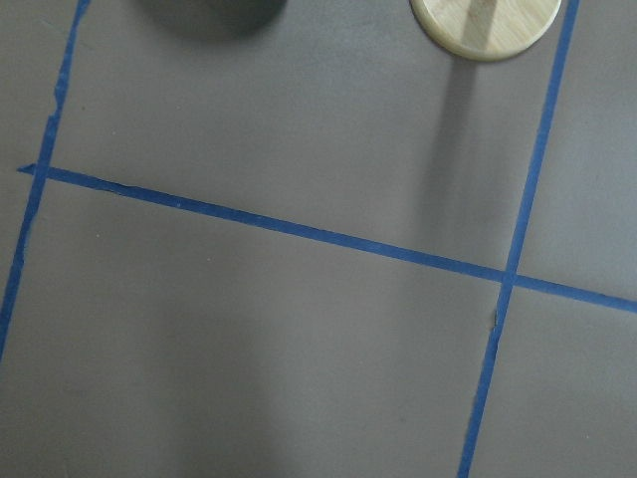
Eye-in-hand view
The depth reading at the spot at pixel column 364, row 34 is 39 cm.
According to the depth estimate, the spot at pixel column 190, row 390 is 38 cm from the camera.
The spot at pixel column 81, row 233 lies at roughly 37 cm from the camera.
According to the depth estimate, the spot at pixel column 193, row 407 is 38 cm from the camera.
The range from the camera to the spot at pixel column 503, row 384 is 40 cm.
